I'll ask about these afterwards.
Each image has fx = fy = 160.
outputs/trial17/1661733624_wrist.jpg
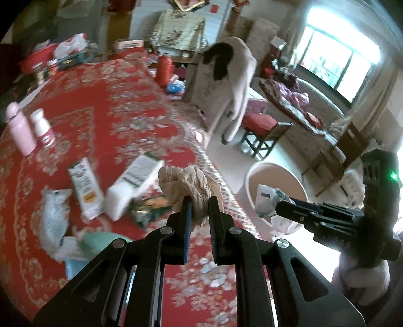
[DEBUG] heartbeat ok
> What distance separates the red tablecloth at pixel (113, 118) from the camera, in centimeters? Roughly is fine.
Around 40 cm
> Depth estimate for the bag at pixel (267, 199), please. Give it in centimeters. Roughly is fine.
Around 17 cm
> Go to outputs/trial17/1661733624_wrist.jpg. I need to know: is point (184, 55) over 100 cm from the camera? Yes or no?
Yes
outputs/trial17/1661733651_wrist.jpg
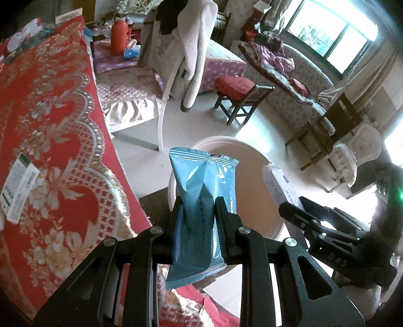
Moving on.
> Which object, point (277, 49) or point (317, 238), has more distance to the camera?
Point (277, 49)
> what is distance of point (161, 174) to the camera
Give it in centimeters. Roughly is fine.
Around 100 cm
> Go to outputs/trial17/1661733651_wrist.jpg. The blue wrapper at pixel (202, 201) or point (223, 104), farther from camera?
Point (223, 104)
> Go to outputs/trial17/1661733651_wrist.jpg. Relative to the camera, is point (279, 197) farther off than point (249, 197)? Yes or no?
No
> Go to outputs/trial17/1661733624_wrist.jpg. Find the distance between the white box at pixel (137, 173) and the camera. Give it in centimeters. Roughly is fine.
Around 28 cm
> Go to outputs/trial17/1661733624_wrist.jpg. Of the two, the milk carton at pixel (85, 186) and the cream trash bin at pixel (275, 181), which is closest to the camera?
The milk carton
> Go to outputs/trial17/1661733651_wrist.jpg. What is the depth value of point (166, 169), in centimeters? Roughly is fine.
Around 103 cm
